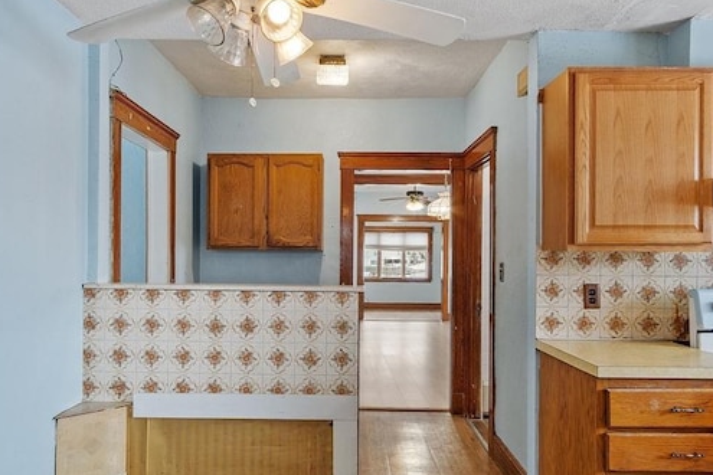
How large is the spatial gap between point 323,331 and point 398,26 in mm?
1458

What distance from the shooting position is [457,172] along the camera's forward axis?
15.3 feet

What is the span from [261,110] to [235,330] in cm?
251

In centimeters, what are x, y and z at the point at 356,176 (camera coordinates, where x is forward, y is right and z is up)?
(536, 0, 58)

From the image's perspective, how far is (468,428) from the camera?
13.9ft

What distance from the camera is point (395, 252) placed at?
45.4 ft

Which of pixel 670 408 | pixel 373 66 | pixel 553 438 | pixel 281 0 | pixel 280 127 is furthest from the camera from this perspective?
pixel 280 127

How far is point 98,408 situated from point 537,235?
2.22 metres

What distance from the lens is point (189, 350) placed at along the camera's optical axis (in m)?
2.62

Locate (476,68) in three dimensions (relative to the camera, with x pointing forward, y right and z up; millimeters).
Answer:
(3919, 824, 1170)

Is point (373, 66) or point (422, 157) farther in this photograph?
point (422, 157)

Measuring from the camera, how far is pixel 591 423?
2.11 meters

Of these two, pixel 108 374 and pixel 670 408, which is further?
pixel 108 374

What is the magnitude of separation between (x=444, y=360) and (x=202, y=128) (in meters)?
4.05

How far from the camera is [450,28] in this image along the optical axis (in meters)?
1.63

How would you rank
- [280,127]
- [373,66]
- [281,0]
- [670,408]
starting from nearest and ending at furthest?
1. [281,0]
2. [670,408]
3. [373,66]
4. [280,127]

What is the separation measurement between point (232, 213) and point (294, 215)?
48cm

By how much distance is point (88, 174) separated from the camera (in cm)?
266

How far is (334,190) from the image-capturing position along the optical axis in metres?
4.62

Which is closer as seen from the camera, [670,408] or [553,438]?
[670,408]

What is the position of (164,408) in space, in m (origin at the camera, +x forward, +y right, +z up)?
(2.61, -0.91, -0.81)

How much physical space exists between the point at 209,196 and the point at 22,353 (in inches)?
91.6

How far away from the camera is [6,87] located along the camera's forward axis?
2032 mm
